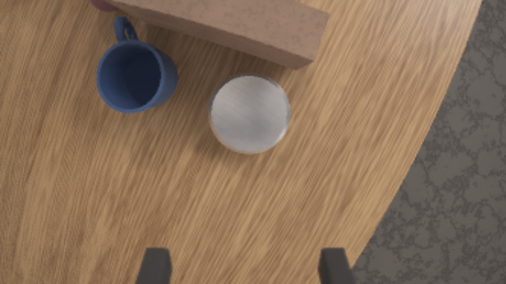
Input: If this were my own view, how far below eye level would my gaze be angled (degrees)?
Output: 82
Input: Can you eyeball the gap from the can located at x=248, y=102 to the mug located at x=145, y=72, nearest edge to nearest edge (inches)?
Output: 1.7
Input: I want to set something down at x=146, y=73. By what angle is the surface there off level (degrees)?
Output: 0
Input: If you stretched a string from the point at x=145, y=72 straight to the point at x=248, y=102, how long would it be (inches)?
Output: 5.0
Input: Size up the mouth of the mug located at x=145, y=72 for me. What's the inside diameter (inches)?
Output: 2.5
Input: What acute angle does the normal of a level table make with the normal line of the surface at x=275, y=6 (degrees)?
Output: 0
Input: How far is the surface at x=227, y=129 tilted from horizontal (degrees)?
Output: 1
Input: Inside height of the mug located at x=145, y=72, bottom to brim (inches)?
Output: 2.6
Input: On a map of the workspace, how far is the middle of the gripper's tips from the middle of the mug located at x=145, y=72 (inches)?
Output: 5.2
